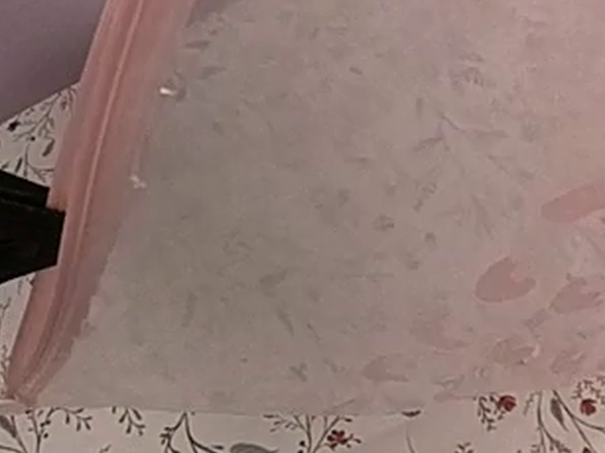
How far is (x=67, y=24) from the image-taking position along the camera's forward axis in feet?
2.439

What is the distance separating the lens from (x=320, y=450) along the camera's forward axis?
1.362 ft

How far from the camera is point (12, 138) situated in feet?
2.312

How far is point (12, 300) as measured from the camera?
55.1 cm

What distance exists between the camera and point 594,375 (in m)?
0.399

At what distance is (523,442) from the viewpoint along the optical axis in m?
0.388

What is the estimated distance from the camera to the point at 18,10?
0.701m
